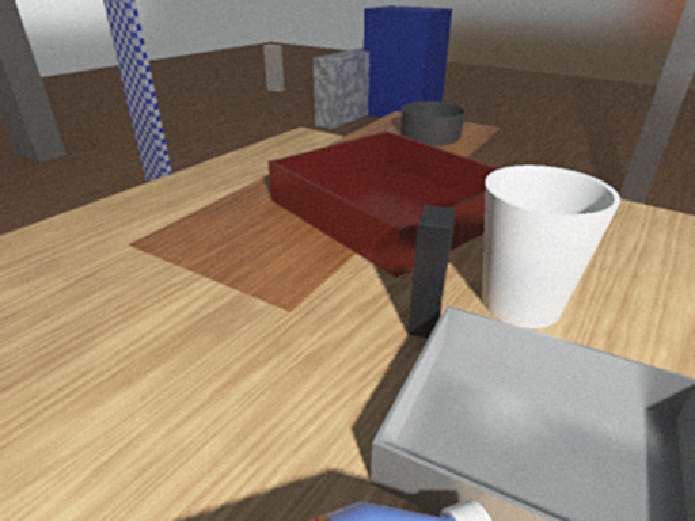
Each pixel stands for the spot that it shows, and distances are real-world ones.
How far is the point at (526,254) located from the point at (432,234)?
7.2 cm.

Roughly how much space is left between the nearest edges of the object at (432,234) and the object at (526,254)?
2.9 cm.

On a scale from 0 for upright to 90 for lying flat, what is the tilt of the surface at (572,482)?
90 degrees.

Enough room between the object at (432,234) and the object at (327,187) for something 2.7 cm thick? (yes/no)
Yes.

